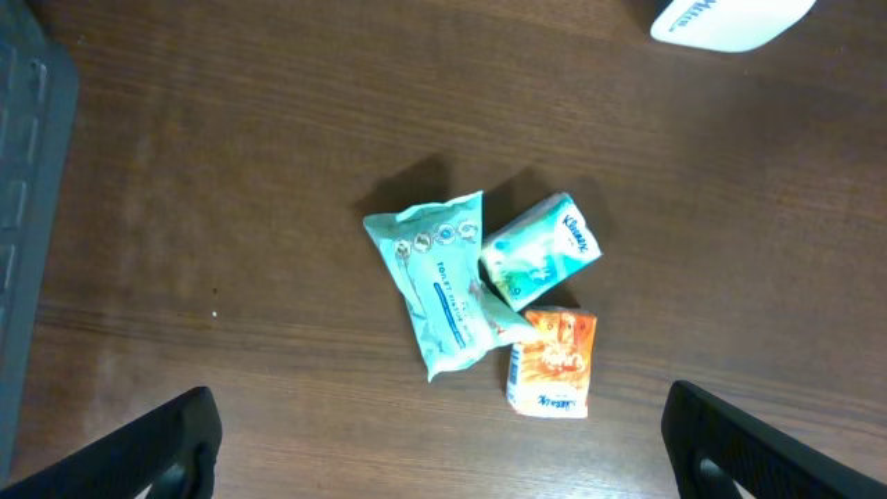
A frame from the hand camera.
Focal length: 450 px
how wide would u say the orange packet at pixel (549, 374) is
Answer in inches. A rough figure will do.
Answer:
2in
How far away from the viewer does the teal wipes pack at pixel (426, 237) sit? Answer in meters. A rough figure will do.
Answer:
0.29m
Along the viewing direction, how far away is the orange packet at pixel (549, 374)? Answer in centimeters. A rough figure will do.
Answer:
31cm
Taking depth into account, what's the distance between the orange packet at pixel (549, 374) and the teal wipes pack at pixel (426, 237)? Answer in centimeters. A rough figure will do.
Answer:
13cm
